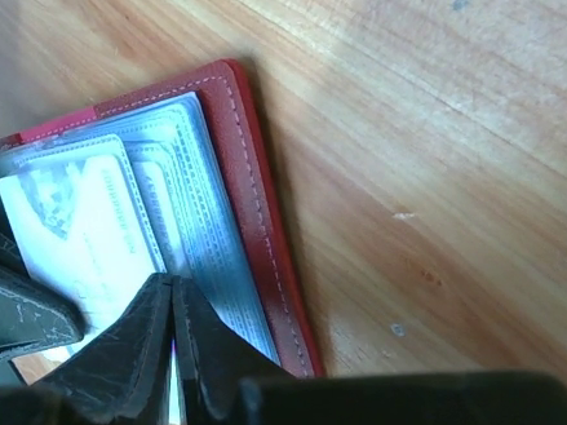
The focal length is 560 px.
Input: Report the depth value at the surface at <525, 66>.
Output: 9.1 cm
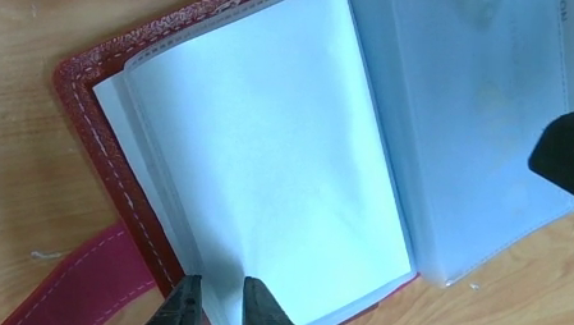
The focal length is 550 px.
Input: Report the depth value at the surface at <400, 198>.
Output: 16.2 cm
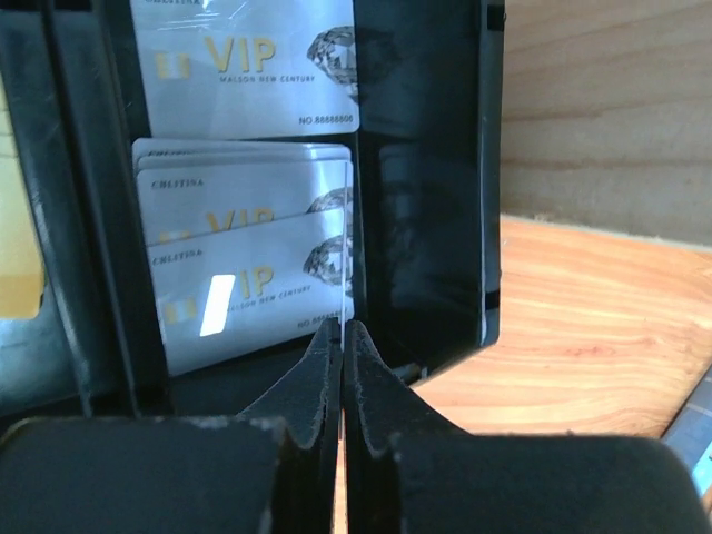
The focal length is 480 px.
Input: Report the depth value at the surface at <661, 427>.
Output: 40.4 cm
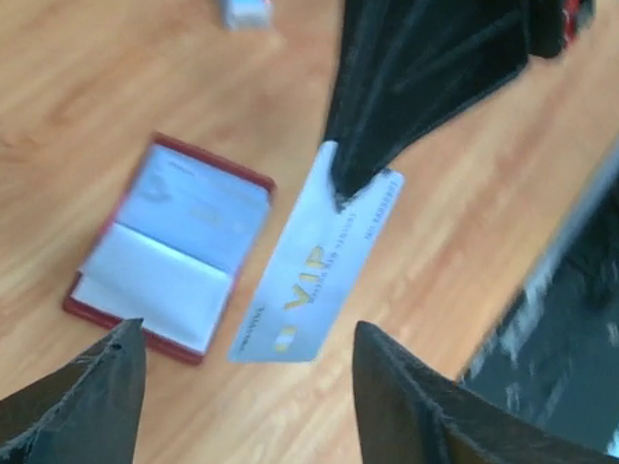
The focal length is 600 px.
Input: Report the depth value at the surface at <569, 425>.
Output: 45.5 cm
